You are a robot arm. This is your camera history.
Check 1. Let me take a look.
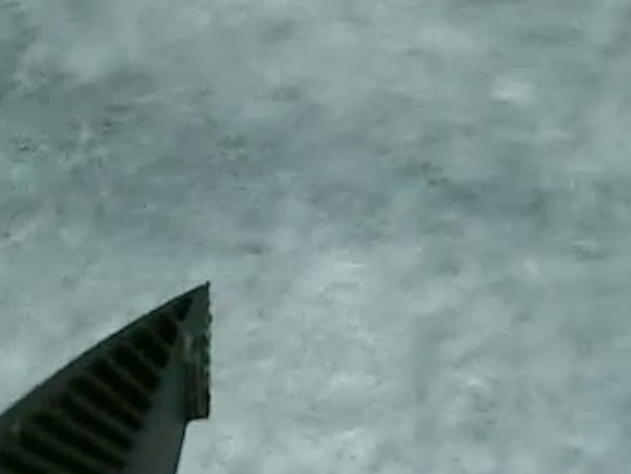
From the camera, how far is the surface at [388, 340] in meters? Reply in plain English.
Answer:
Approximately 0.152 meters.
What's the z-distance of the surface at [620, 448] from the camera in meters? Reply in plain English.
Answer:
0.155 meters, roughly.
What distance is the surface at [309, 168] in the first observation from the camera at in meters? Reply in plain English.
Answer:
Somewhere near 0.148 meters.
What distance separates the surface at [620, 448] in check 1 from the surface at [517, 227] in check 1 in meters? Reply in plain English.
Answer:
I get 0.043 meters.
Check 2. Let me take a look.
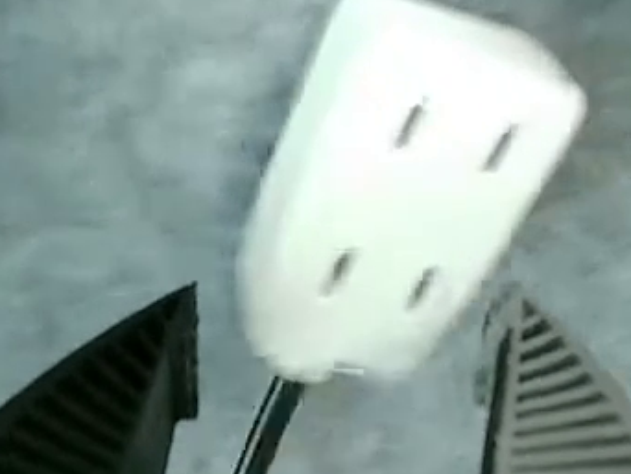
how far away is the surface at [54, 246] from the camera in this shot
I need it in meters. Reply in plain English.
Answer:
Looks like 0.123 meters.
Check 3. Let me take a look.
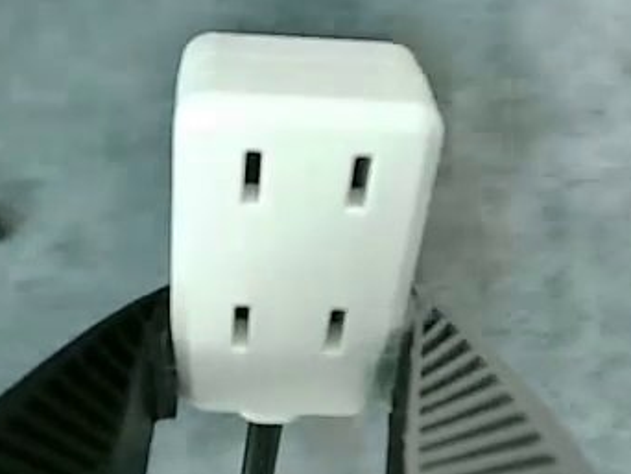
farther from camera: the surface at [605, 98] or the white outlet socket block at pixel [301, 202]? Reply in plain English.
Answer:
The surface at [605, 98], it's more distant.
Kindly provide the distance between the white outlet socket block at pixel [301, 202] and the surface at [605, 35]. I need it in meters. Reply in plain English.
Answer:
~0.050 meters
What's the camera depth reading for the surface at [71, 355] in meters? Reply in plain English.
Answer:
Around 0.105 meters.
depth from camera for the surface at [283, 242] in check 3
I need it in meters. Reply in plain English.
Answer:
0.097 meters or so.
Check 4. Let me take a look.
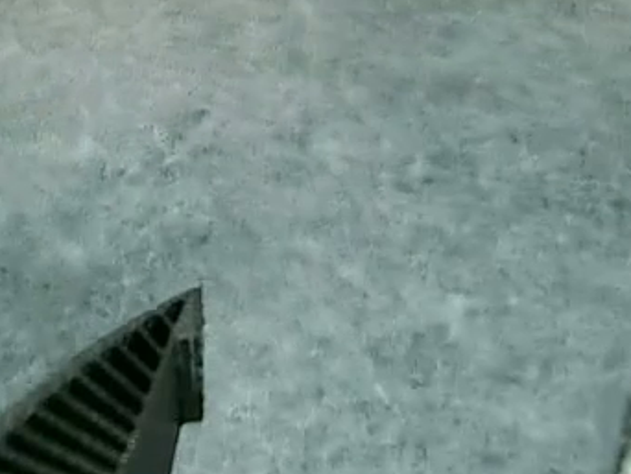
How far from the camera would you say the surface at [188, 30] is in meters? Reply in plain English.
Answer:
Looks like 0.250 meters.
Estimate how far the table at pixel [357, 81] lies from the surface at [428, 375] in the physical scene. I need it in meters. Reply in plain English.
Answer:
0.087 meters
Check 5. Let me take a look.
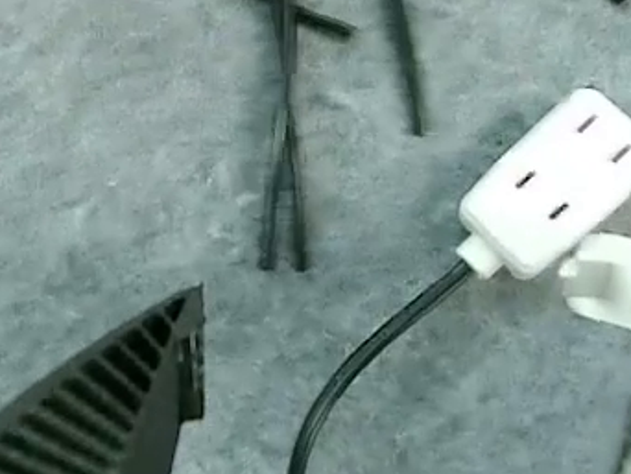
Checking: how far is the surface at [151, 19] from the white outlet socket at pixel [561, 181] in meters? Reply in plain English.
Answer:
0.130 meters or so.
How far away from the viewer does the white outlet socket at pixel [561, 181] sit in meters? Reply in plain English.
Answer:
Somewhere near 0.224 meters.
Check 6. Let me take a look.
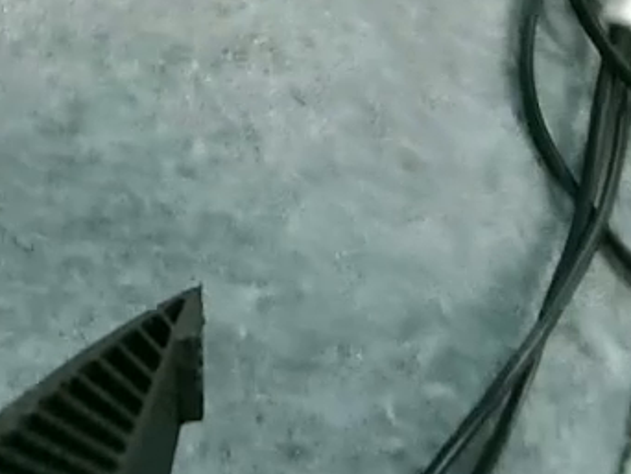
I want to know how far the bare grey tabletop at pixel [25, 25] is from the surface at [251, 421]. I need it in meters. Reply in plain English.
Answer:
Straight line: 0.119 meters.
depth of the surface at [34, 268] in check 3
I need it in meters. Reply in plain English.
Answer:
Looks like 0.122 meters.
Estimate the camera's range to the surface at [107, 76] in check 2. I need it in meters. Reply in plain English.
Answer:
I'd say 0.108 meters.
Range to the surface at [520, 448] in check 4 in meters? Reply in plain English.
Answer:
About 0.210 meters from the camera.
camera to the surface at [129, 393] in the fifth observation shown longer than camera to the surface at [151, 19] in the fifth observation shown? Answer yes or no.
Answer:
no
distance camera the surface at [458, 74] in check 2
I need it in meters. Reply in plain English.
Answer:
0.093 meters, roughly.
